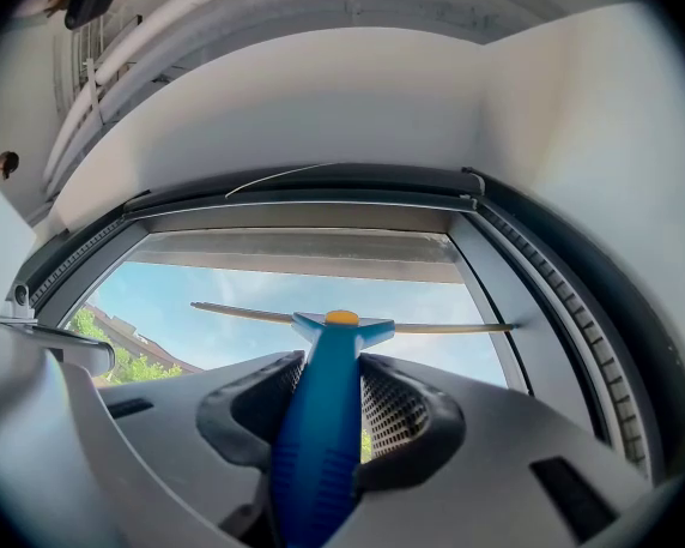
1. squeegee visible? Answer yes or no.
yes
